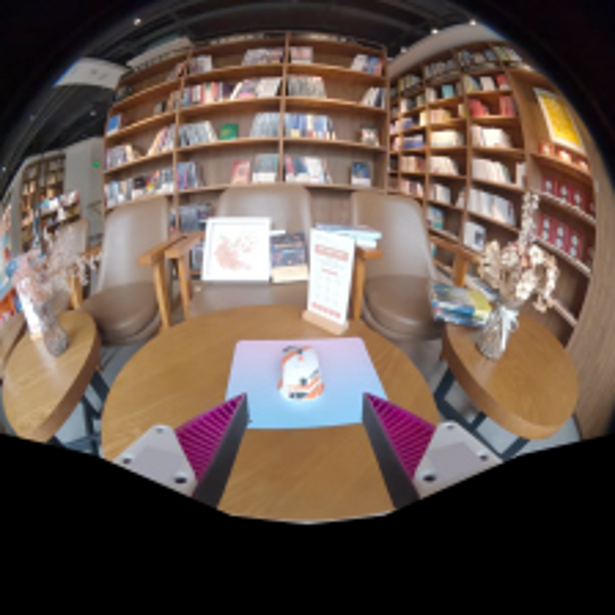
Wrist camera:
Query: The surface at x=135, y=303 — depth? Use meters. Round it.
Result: 0.78 m.
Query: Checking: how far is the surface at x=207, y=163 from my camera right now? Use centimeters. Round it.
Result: 168 cm.
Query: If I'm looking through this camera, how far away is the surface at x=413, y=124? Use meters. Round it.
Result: 2.38 m.
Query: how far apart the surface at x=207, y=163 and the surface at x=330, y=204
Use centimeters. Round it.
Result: 119 cm.
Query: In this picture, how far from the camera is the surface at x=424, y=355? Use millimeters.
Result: 1270 mm.
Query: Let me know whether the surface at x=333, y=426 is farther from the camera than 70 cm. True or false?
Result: False.
